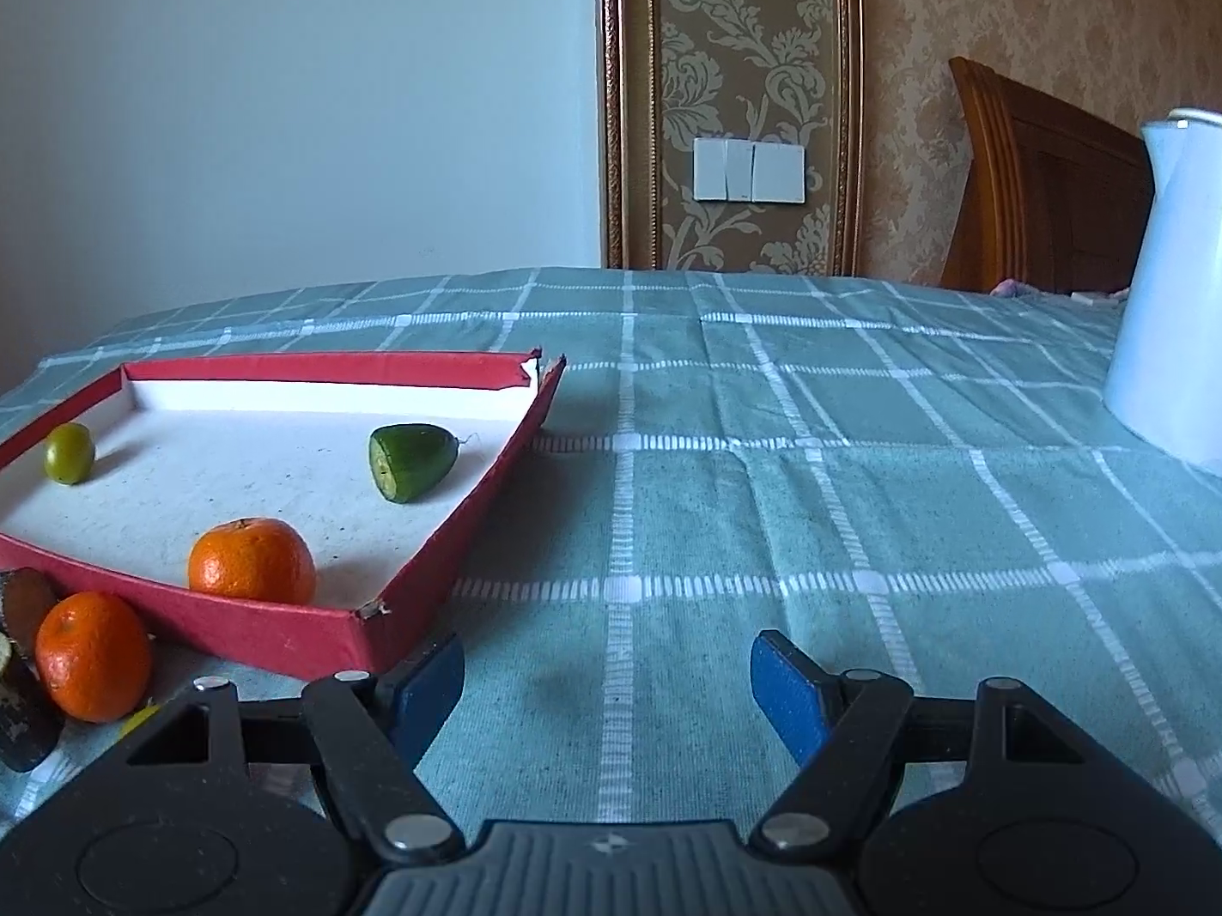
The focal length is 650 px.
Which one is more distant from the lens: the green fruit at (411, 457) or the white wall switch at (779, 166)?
The white wall switch.
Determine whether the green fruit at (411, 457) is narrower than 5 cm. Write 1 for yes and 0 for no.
1
